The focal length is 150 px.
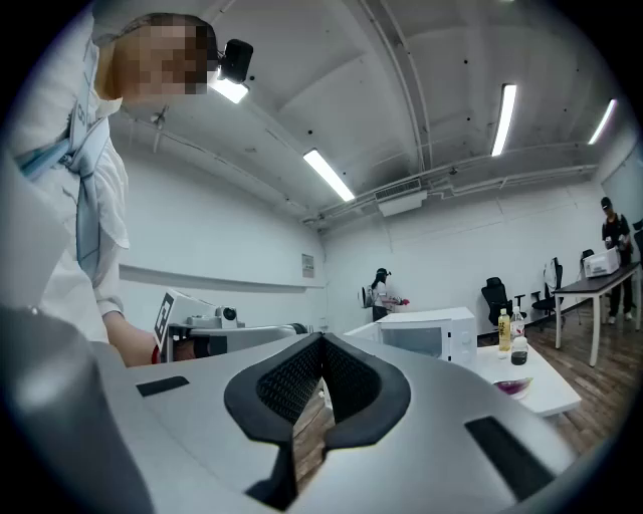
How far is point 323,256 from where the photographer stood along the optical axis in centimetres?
397.3

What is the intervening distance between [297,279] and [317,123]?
2.723 m

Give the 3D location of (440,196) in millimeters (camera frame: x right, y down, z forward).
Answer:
(2480, -1323, 2593)

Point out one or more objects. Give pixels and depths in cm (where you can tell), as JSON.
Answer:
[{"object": "microwave", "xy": [427, 337], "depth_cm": 68.4}, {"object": "eggplant", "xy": [515, 387]}]

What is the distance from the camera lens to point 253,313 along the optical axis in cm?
222.7

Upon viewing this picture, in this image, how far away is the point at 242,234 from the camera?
2.280 meters

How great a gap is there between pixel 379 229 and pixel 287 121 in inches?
107.09

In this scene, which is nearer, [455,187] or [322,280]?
[455,187]

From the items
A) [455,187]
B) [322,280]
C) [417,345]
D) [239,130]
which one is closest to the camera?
[417,345]

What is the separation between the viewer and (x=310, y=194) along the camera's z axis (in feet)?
9.662

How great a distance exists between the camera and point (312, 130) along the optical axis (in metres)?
1.738

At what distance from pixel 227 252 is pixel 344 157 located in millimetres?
2388

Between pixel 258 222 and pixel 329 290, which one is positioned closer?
pixel 258 222

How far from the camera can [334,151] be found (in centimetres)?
210.6

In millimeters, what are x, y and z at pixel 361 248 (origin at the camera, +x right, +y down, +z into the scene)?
(900, -244, 3491)

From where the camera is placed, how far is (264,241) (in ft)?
8.579

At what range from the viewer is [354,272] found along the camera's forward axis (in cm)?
349.0

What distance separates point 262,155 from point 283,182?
2.164 ft
